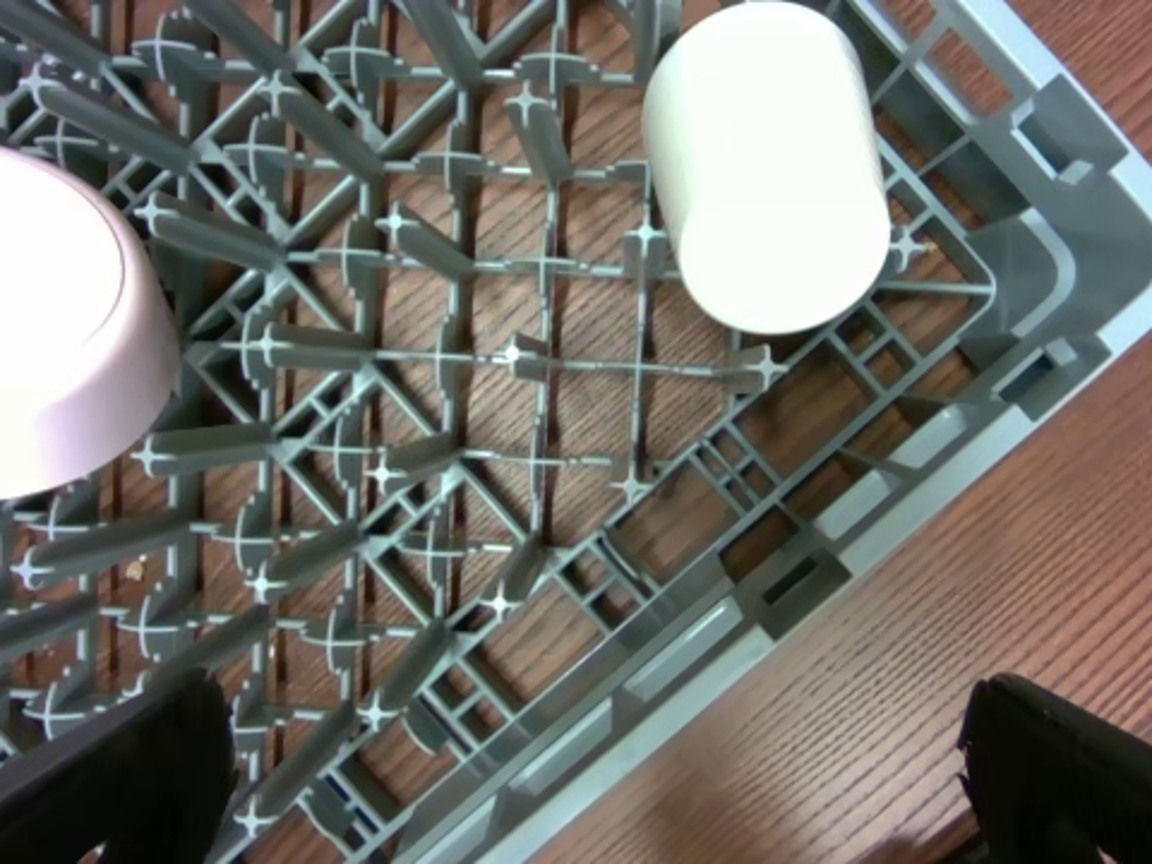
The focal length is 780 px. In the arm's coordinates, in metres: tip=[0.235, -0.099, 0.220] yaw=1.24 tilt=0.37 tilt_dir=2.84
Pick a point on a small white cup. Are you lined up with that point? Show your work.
Small white cup: at (6, 320)
Spot straight below the gripper: (607, 483)
Error right in the picture ≈ -0.180 m
Error up in the picture ≈ 0.058 m
Picture right, in the arm's axes = (cos(yaw), sin(yaw)) = (cos(1.24), sin(1.24)) = (0.325, 0.946)
Picture up, in the arm's axes = (-sin(yaw), cos(yaw)) = (-0.946, 0.325)
Move = error right × picture right + error up × picture up = -0.180 × (0.325, 0.946) + 0.058 × (-0.946, 0.325) = (-0.113, -0.151) m
New position = tip + move = (0.235, -0.099) + (-0.113, -0.151) = (0.122, -0.250) m
Length of the move = √((-0.113)² + (-0.151)²) = 0.189 m
Lined up (within 0.02 m)? 0.189 ≥ 0.02, so no
